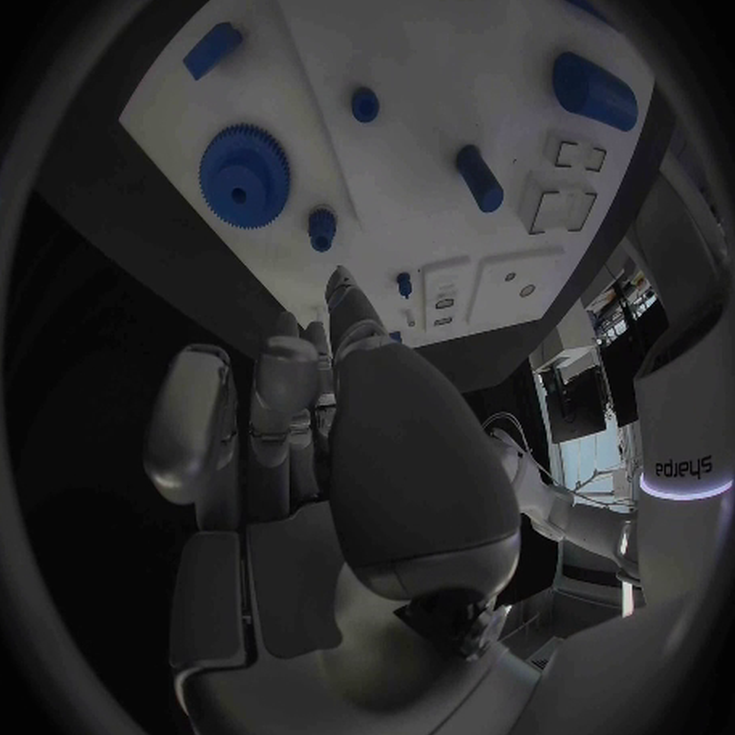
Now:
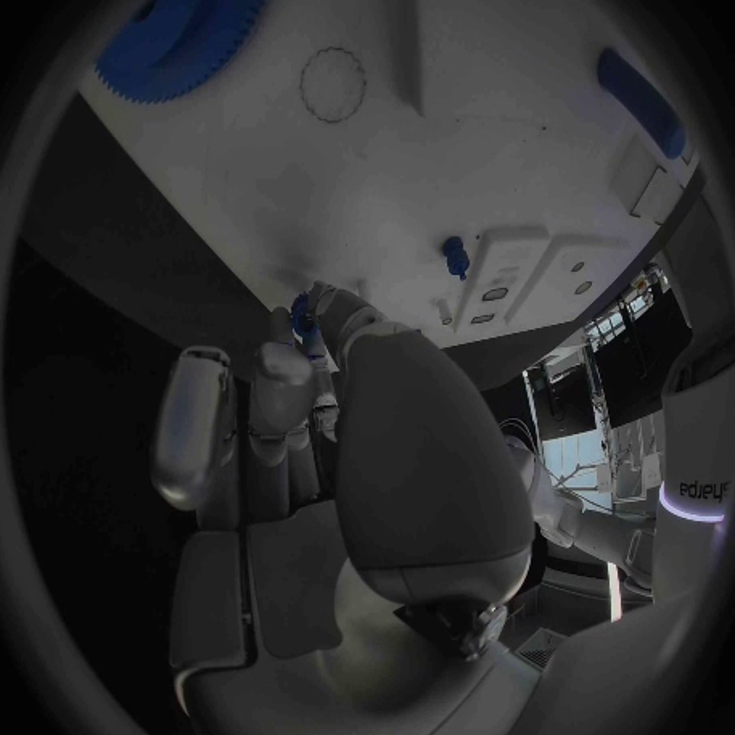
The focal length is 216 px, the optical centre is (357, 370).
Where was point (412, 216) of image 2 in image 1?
[373, 266]
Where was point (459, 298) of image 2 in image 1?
[419, 308]
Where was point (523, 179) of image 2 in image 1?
[437, 234]
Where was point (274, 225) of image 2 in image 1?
[300, 276]
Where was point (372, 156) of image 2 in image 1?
[345, 243]
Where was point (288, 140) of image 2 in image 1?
[305, 240]
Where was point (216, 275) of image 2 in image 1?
[266, 300]
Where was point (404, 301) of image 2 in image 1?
[381, 312]
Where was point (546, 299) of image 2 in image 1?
[495, 303]
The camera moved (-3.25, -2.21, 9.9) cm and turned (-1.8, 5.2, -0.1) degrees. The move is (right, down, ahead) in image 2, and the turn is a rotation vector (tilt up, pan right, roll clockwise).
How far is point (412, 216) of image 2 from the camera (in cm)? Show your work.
Same point in image 1: (373, 266)
Lens distortion: too large to triangulate
Estimated depth ~ 10.4 cm
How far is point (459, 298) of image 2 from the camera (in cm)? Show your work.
Same point in image 1: (419, 308)
Lens distortion: too large to triangulate
Estimated depth ~ 17.4 cm
